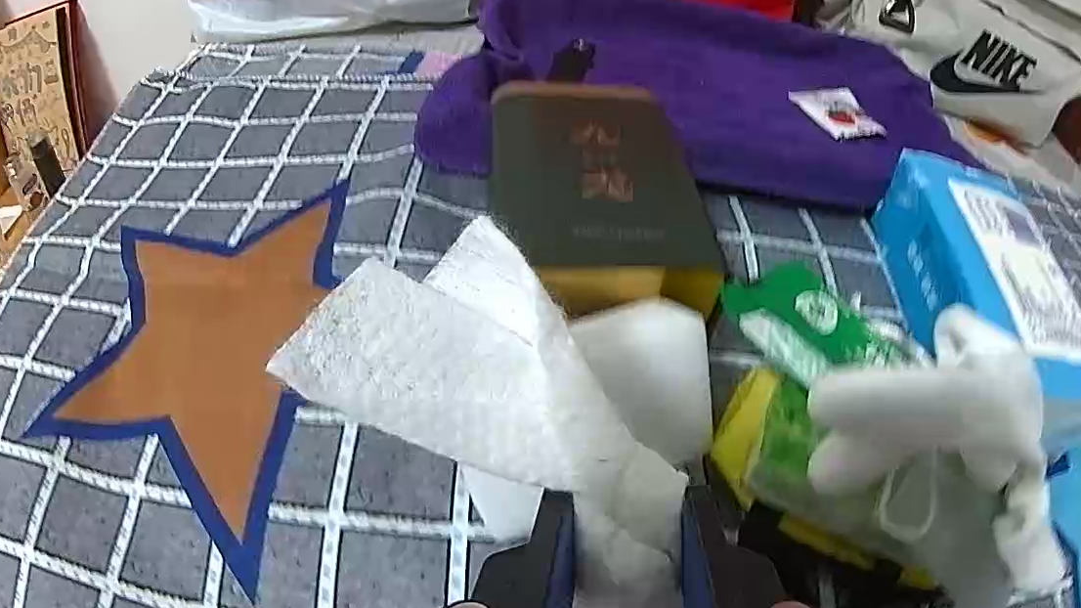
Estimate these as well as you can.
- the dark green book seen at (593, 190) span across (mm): 76
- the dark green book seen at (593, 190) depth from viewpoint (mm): 207
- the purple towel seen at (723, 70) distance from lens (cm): 41.5
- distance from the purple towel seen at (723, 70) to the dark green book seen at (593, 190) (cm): 27.4
